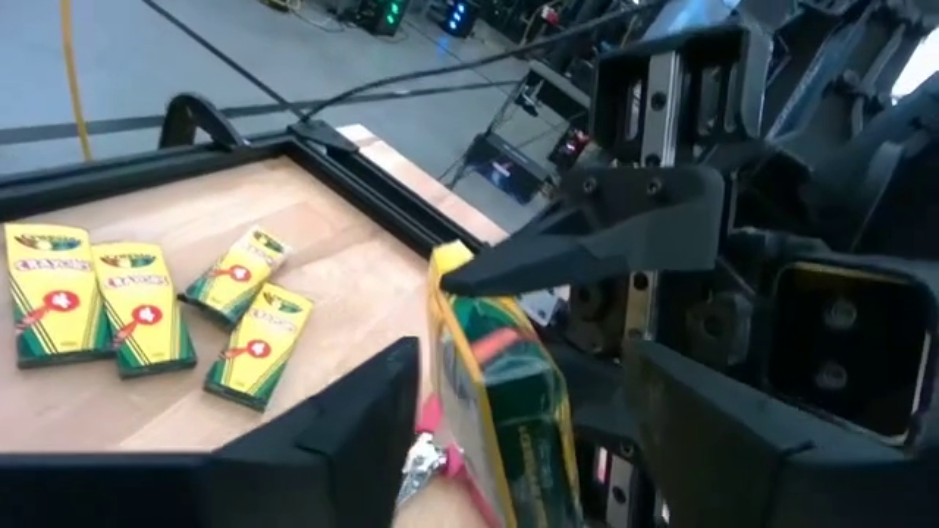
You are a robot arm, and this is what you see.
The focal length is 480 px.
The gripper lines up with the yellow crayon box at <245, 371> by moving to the left.
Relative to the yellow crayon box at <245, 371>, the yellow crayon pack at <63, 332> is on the left in the image.
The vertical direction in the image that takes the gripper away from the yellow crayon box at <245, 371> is up.
